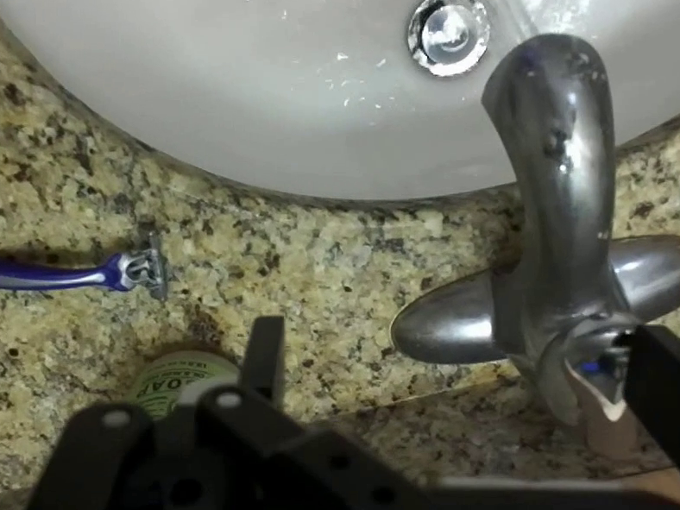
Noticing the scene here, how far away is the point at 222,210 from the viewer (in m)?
0.298

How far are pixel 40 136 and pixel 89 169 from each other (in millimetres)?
24

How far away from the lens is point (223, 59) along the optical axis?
11.32 inches

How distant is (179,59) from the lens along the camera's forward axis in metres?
0.287

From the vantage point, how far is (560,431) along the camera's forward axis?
1.015 ft

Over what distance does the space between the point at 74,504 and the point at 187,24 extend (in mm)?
237

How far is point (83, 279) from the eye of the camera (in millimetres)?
292

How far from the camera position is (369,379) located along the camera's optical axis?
0.346 meters

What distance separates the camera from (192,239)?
30.5cm

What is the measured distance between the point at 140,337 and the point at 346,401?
4.61 inches

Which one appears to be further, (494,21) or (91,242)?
(91,242)

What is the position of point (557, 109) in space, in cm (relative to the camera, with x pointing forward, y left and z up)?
(21.1, -7.2, 4.8)

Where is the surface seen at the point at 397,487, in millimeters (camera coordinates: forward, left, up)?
(87, -8, -32)

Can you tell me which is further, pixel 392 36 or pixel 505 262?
pixel 505 262

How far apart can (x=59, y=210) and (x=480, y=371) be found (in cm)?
23.0

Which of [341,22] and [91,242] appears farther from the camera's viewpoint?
[91,242]

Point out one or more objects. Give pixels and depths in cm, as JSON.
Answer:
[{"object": "tap", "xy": [561, 204], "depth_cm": 22.3}]

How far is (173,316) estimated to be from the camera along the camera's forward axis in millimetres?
325
